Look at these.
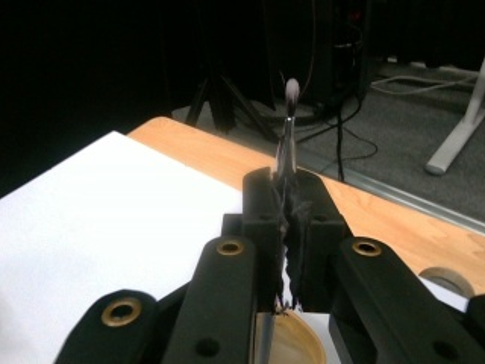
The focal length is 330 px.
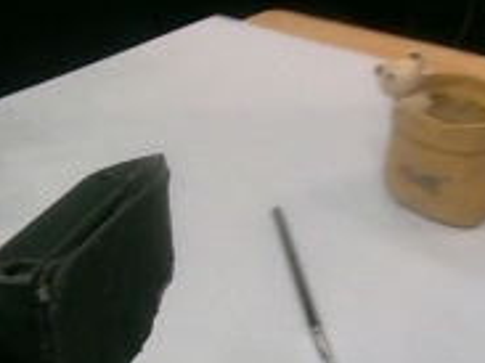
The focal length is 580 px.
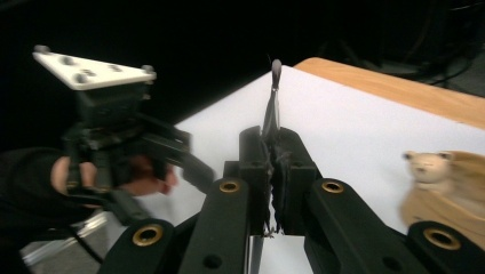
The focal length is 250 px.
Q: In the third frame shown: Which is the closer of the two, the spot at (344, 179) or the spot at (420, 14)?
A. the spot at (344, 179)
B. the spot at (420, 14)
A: A. the spot at (344, 179)
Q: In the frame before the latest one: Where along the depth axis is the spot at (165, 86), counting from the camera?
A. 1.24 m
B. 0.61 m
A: B. 0.61 m
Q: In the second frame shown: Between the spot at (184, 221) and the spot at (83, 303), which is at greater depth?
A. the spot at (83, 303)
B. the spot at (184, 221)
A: B. the spot at (184, 221)
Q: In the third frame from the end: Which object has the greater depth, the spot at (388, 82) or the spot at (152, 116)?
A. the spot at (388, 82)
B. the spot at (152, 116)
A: A. the spot at (388, 82)
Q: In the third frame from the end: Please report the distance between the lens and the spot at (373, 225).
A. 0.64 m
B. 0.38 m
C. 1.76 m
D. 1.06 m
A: B. 0.38 m
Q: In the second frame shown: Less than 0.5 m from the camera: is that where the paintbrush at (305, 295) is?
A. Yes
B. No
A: A. Yes
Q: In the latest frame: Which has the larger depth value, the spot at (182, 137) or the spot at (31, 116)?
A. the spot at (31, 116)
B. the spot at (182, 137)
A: A. the spot at (31, 116)
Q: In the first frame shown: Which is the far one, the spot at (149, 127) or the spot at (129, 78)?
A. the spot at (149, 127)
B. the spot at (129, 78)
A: B. the spot at (129, 78)
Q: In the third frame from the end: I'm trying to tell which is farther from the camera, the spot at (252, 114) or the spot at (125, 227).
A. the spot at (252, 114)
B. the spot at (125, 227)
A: A. the spot at (252, 114)
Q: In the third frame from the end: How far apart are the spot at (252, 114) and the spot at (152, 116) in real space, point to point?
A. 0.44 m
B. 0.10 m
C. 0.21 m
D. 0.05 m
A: A. 0.44 m
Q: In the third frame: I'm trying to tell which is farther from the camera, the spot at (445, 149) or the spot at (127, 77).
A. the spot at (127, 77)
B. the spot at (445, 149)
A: B. the spot at (445, 149)
